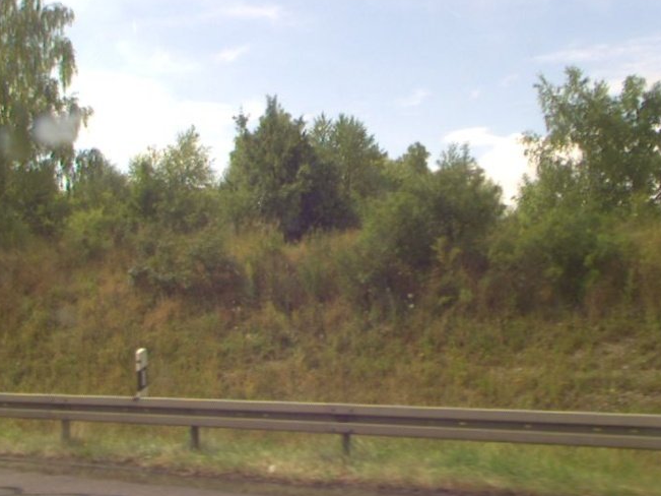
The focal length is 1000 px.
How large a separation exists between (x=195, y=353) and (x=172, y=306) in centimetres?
205

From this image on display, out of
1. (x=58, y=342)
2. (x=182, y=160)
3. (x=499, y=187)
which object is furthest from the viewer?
(x=182, y=160)

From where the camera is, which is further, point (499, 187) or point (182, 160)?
point (182, 160)

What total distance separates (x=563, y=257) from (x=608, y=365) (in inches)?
103

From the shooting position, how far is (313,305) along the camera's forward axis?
1985 centimetres

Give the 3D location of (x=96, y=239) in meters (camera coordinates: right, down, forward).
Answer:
(-5.59, -0.18, 23.78)

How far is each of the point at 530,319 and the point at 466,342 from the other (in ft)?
3.96

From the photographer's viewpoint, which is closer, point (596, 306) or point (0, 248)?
point (596, 306)

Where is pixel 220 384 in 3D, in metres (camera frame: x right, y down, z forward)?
(-2.01, 2.39, 17.99)

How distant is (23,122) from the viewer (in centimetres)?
4889

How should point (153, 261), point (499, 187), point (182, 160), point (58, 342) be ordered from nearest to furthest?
1. point (499, 187)
2. point (58, 342)
3. point (153, 261)
4. point (182, 160)

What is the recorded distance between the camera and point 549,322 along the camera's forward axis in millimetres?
17263

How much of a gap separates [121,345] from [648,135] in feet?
74.1

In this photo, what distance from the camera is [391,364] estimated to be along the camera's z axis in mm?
17135

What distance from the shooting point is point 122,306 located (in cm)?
2165

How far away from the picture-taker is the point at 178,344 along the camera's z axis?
1988 cm

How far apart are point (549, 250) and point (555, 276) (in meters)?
0.46

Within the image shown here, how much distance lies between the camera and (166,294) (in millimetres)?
21786

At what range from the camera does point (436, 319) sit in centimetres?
1797

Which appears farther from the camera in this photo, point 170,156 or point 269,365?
point 170,156

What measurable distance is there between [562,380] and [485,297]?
9.78 feet

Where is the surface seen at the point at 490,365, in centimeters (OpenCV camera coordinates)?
(267, 188, 1658)

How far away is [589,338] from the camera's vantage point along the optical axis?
1647 cm
